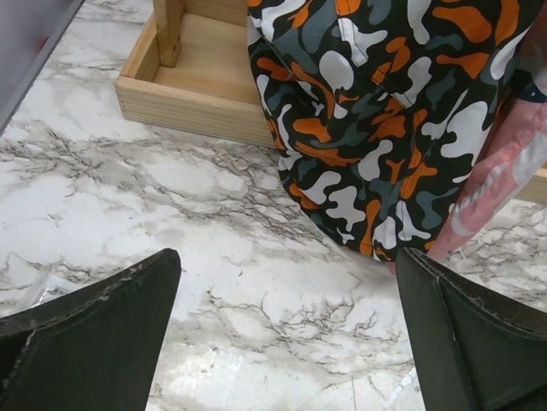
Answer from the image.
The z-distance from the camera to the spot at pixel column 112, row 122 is 45.2 centimetres.
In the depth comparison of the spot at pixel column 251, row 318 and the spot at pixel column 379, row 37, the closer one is the spot at pixel column 379, row 37.
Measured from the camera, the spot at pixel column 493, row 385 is 7.1 centimetres away.
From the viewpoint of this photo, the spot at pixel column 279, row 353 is 34.3 centimetres away.
